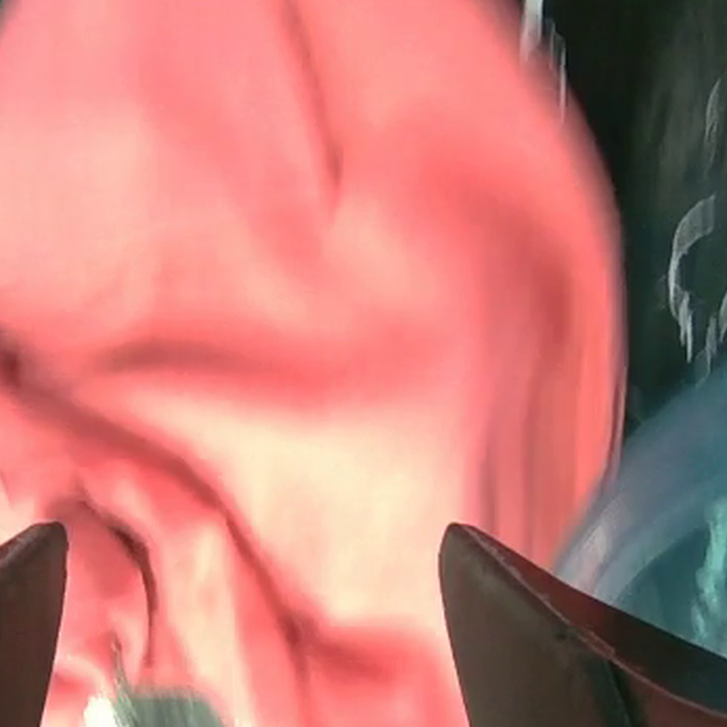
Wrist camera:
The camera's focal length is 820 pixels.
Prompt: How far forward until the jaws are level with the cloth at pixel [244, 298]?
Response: 114mm.

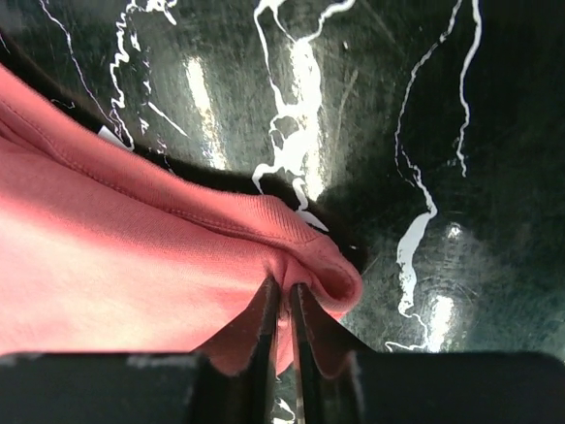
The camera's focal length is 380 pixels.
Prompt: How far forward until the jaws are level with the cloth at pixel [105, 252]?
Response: 8mm.

